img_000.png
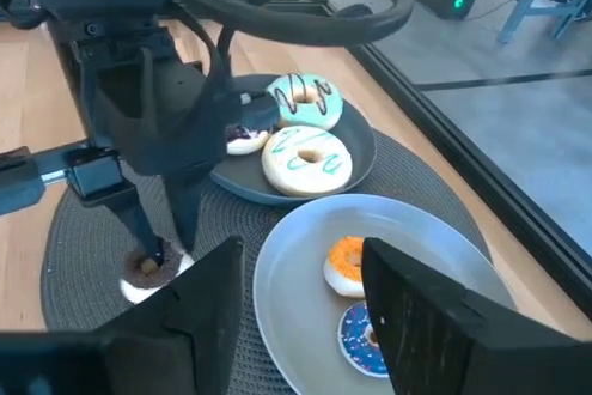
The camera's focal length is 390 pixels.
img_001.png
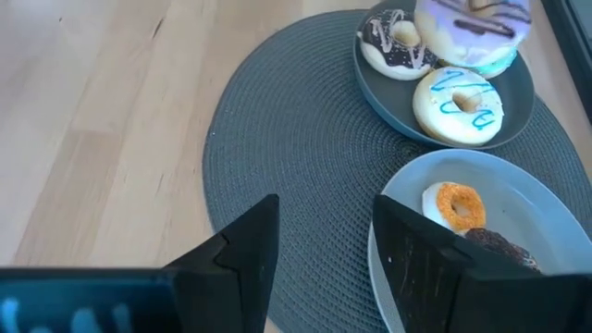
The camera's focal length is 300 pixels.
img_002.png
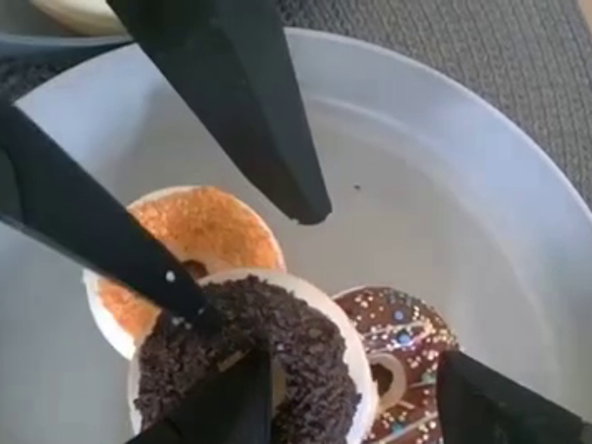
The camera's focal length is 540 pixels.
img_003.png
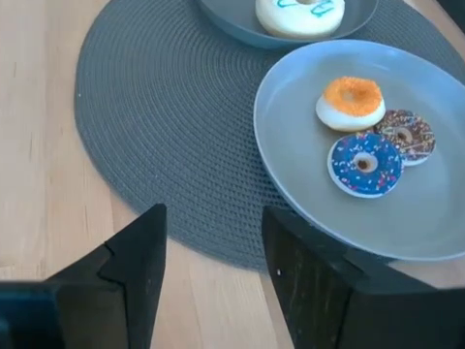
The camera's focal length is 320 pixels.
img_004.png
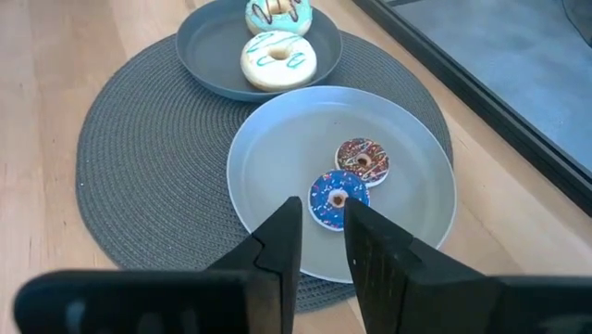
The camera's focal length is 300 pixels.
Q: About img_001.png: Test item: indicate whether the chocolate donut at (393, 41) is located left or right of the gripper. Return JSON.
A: {"estimate": "right"}
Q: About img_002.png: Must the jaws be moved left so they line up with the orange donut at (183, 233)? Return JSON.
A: {"estimate": true}
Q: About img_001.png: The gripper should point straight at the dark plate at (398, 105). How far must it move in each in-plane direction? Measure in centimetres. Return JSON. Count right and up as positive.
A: {"right_cm": 8.9, "up_cm": 0.8}
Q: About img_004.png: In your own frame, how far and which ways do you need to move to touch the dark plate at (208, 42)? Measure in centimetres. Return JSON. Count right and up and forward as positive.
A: {"right_cm": -11.9, "up_cm": 6.9, "forward_cm": 30.3}
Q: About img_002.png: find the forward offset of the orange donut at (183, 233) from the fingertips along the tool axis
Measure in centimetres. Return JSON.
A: {"estimate_cm": 2.7}
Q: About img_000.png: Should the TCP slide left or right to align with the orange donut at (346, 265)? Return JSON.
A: {"estimate": "right"}
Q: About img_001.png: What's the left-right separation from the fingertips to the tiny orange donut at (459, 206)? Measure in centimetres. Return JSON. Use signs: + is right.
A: {"right_cm": 12.1}
